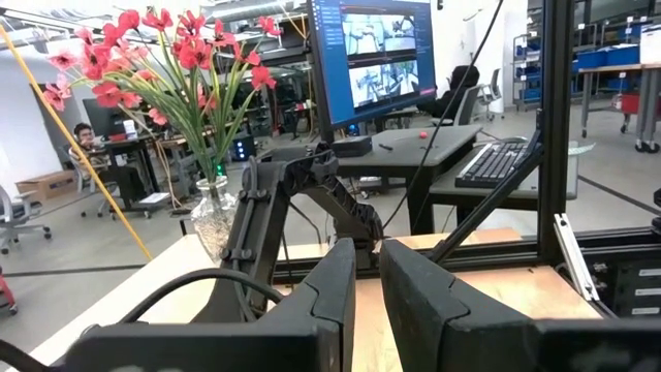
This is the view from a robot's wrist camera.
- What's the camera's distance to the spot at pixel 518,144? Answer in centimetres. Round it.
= 112
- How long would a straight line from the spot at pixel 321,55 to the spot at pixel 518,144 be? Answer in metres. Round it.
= 0.72
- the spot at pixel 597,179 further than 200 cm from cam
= Yep
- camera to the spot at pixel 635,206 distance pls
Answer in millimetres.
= 2575
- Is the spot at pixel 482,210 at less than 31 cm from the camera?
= Nope
